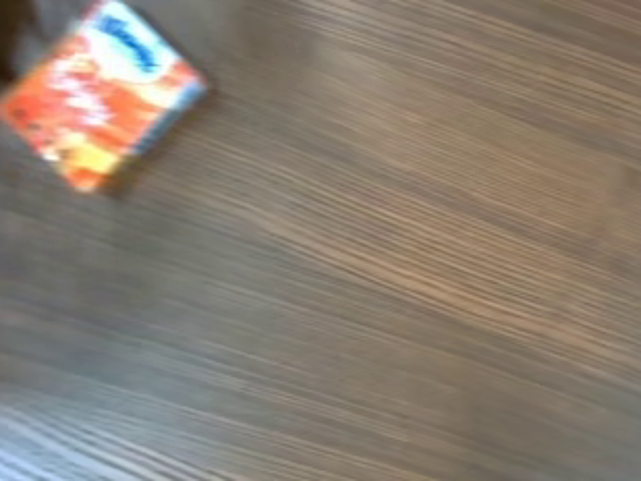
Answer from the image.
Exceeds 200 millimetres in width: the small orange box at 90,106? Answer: no
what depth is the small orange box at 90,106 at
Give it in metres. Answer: Close to 0.290 metres.
